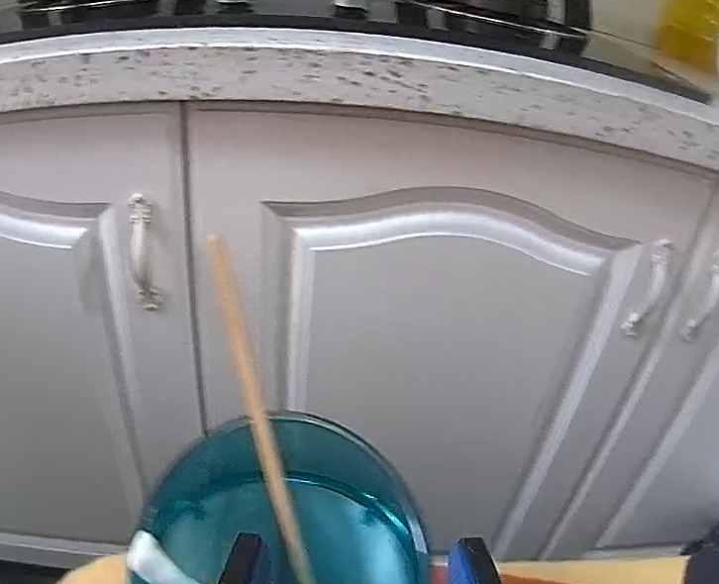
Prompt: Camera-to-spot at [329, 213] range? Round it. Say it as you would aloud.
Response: forty-eight centimetres

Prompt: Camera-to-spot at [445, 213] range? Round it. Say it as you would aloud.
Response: forty-nine centimetres

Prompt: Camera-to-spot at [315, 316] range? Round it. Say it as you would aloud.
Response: fifty-three centimetres

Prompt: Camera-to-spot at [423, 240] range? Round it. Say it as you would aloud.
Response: fifty centimetres

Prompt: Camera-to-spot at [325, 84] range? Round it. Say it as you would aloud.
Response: forty centimetres

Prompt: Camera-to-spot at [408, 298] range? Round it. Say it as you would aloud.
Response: fifty-three centimetres

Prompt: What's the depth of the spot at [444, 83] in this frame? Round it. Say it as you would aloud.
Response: forty centimetres

